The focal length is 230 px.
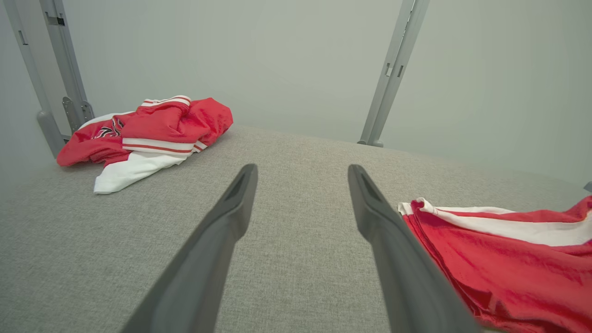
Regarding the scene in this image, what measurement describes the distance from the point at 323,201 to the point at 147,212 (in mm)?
199

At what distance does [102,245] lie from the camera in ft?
0.658

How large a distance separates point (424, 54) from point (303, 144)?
52.7 cm

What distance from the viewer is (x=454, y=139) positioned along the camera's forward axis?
2.609ft

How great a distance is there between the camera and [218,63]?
68.4cm

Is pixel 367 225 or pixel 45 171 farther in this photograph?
pixel 45 171

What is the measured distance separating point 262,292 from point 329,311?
2.21 inches

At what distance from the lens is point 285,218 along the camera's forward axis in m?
0.252

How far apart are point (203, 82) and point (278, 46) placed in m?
0.262

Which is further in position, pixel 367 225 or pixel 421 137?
pixel 421 137

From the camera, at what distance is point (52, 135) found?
64.5 cm

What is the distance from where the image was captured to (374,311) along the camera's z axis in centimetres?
18.5

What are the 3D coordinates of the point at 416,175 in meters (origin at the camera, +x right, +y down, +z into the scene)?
(0.203, 0.026, 0.373)

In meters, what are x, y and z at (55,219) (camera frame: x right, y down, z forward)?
(-0.242, 0.061, 0.217)

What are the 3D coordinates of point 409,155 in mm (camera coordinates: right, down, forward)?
(232, -10, 455)

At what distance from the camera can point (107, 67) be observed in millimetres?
689

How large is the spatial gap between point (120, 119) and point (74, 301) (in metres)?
0.238

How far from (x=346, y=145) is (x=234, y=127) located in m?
0.224

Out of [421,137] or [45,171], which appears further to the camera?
[421,137]

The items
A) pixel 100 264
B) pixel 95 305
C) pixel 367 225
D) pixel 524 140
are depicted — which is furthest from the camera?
pixel 524 140

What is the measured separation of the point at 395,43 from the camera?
65.0 cm

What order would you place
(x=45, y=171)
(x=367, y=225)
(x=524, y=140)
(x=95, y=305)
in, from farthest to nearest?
(x=524, y=140) → (x=45, y=171) → (x=95, y=305) → (x=367, y=225)

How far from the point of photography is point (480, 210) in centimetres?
30.3
